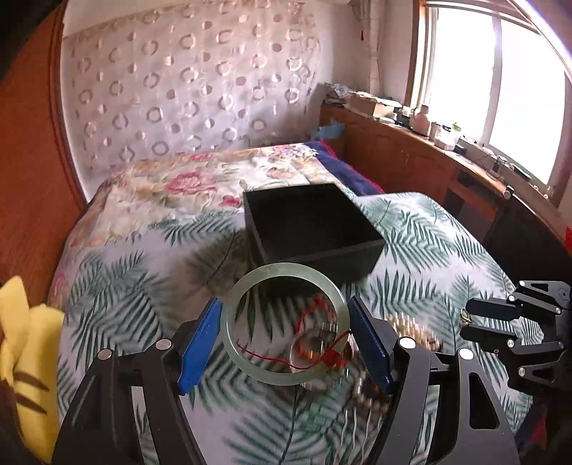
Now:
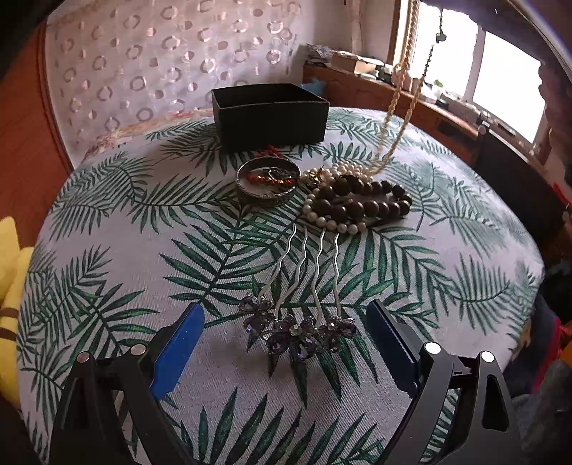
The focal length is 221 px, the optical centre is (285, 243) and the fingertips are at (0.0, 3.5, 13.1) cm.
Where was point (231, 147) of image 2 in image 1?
[271, 290]
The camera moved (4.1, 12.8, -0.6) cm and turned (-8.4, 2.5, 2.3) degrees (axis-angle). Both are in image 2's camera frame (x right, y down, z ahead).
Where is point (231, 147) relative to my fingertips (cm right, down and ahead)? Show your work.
Same point in image 1: (271, 290)
Lens distortion: too large to triangulate
Depth: about 22.4 cm
Right of the camera: about -6.1 cm
Down from the camera: about -10.6 cm
Offset = (right, down, depth) - fingertips = (-6.1, -10.6, 22.4) - (0.0, 3.5, 13.1) = (-6.1, -14.1, 9.3) cm
Between the fingers? no
